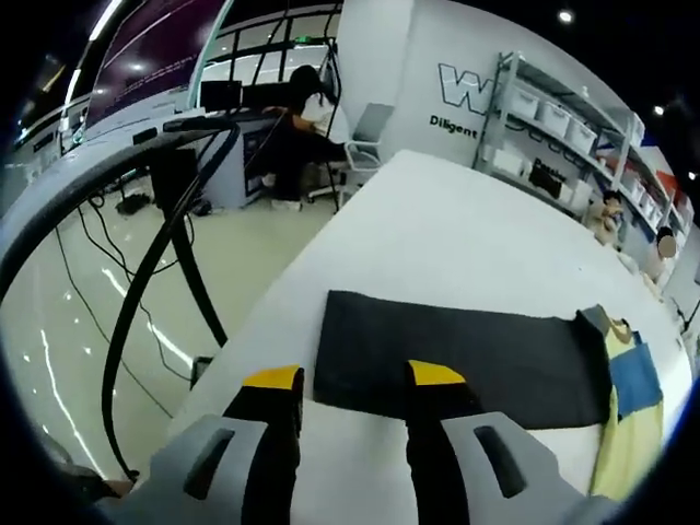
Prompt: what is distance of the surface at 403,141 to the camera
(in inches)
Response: Approximately 87.4 in.

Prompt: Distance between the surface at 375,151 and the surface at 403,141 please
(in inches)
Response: About 28.8 in.

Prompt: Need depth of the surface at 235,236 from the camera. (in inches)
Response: 61.1 in from the camera.

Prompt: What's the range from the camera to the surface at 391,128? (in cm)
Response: Somewhere near 216.9 cm.

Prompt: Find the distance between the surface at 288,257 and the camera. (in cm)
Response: 146.5 cm, roughly.

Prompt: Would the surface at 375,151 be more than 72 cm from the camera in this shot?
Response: yes

